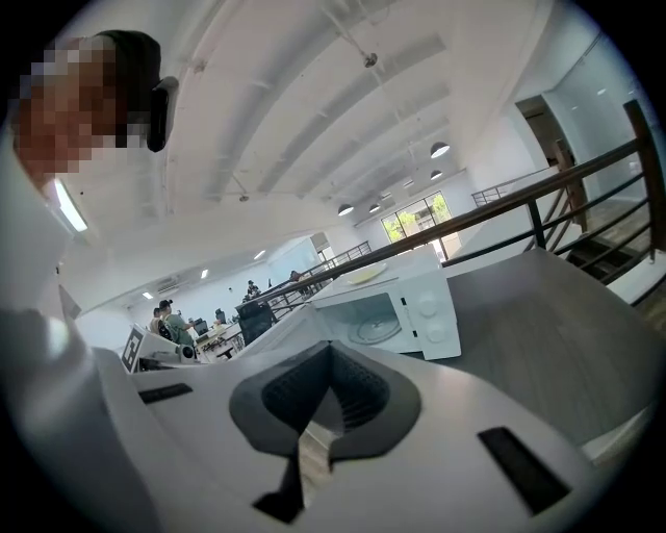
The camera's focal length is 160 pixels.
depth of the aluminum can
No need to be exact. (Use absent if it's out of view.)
absent
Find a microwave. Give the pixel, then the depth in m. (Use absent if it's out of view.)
column 431, row 311, 0.3 m
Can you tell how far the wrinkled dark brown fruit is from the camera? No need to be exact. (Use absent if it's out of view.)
absent
